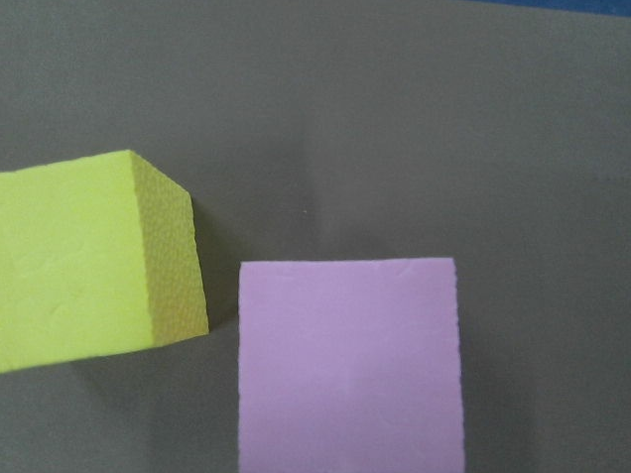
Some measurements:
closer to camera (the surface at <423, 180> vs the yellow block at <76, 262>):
the yellow block at <76, 262>
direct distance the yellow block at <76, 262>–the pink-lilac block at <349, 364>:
8.6cm
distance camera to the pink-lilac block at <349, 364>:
13.1cm
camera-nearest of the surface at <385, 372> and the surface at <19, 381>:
the surface at <385, 372>
